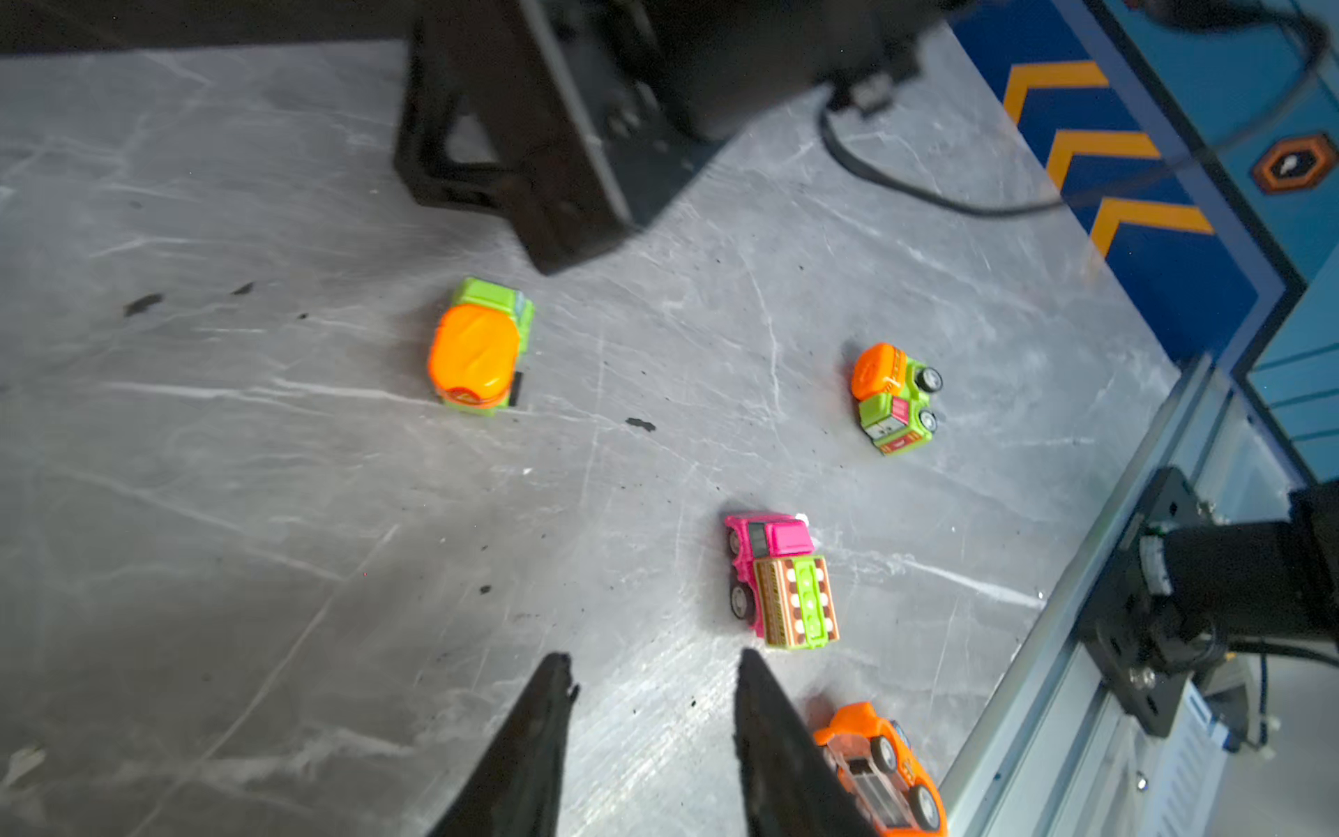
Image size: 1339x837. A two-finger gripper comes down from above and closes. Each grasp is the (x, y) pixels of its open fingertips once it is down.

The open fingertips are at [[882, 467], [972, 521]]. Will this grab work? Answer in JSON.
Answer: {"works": false, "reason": "slips"}

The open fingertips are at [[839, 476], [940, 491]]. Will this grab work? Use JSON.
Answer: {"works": false, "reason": "misses"}

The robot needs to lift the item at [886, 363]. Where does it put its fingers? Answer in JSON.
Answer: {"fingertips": [[842, 333], [923, 462]]}

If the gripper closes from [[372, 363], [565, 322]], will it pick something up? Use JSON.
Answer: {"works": true}

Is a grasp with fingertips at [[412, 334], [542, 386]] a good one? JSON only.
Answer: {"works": true}

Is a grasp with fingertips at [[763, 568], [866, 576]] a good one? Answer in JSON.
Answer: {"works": false, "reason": "finger_hits_object"}

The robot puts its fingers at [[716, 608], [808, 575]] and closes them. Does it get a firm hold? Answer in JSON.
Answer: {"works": true}

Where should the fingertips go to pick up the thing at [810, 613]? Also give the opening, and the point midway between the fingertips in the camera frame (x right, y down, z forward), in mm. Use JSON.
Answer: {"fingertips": [[682, 509], [825, 663]], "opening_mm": 86, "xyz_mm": [42, 69, 194]}

